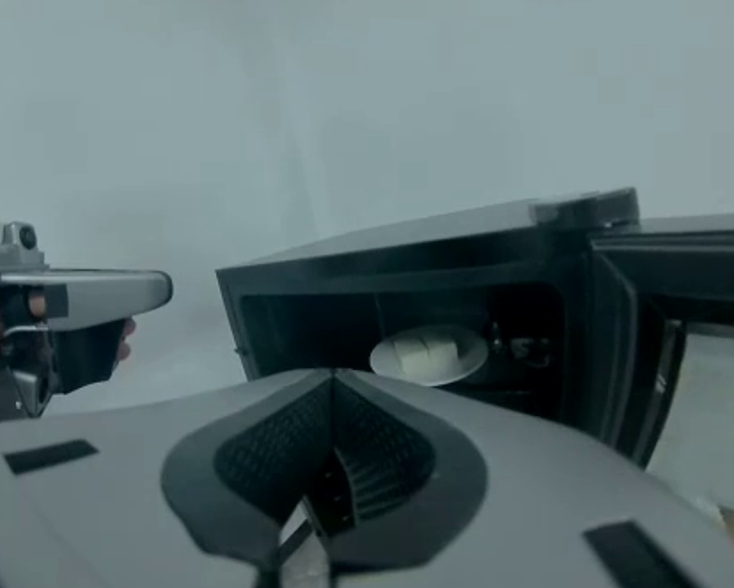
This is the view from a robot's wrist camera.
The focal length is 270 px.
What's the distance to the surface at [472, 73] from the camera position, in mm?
470 millimetres
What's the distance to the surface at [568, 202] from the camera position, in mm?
110 millimetres
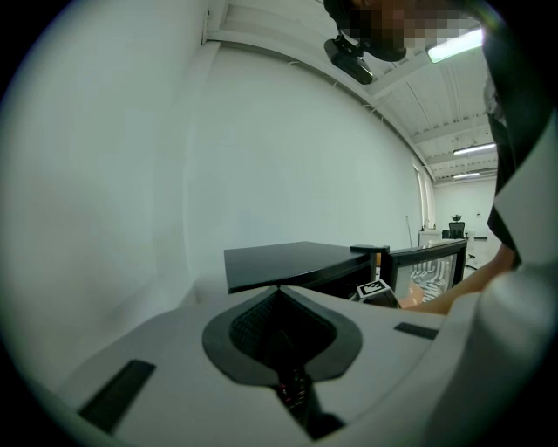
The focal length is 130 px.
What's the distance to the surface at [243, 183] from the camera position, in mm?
666 millimetres
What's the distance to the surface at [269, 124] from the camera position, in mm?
742 millimetres
